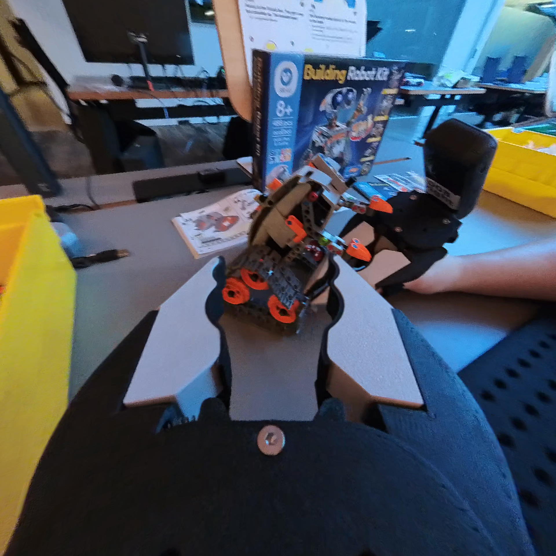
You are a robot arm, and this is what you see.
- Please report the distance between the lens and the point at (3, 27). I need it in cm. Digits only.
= 337
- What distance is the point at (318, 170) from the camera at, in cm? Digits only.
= 20
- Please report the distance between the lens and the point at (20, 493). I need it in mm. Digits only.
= 125
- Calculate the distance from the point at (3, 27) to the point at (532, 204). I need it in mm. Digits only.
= 6365
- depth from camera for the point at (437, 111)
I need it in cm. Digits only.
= 271
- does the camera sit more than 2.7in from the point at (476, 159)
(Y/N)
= Y
